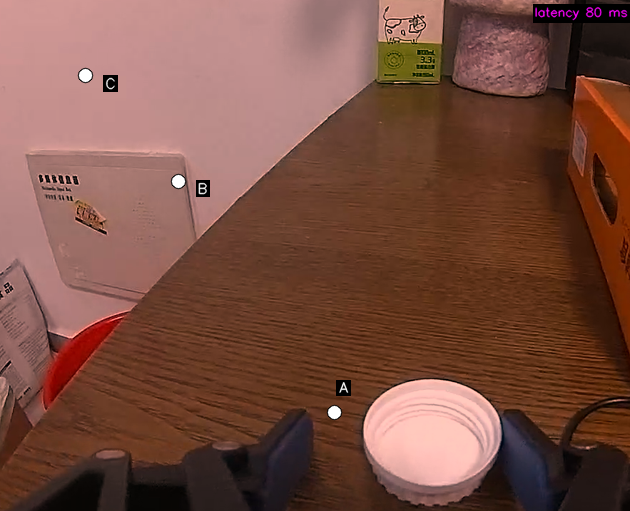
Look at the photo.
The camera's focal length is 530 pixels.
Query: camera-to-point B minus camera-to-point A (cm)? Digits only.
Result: 72.2
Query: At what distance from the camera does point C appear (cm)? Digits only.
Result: 87.1
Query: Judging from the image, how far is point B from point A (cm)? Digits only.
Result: 78.4
